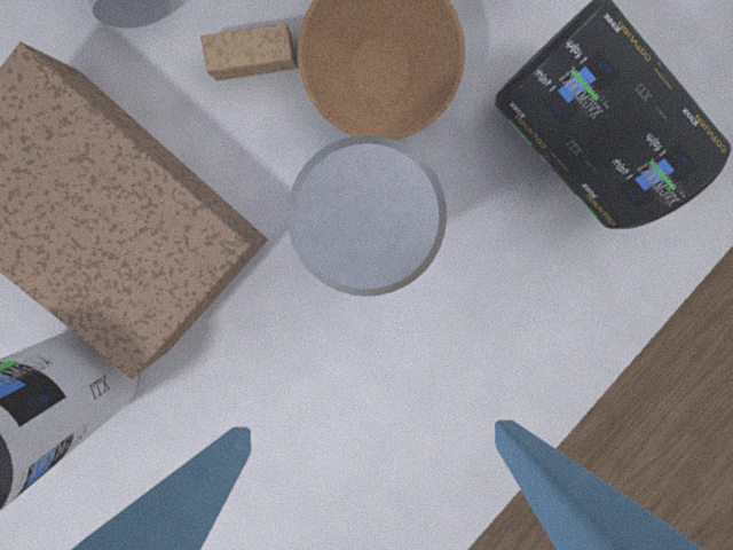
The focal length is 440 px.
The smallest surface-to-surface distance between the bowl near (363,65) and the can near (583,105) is 0.9 inches.
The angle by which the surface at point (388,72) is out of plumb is 90°.
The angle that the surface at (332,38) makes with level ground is 42°.
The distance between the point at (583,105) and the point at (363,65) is 5.3 inches.
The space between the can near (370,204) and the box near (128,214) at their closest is 1.3 inches.
